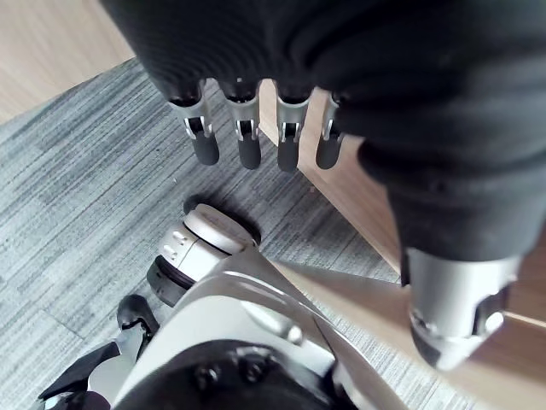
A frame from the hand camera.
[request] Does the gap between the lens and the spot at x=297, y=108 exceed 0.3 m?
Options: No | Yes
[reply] No
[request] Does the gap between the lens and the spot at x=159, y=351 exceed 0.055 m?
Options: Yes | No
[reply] Yes
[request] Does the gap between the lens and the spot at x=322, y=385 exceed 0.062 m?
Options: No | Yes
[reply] Yes
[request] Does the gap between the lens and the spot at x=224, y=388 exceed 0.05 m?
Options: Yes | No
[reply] Yes
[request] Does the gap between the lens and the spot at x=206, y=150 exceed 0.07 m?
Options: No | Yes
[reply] Yes
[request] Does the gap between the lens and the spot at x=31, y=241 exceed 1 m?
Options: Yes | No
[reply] No
